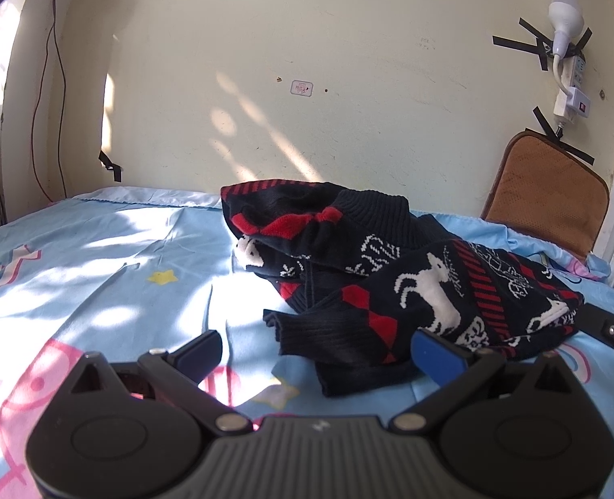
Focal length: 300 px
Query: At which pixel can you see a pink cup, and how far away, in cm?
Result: not found
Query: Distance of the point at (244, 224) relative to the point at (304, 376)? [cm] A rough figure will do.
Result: 11
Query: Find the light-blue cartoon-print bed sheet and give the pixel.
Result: (91, 267)
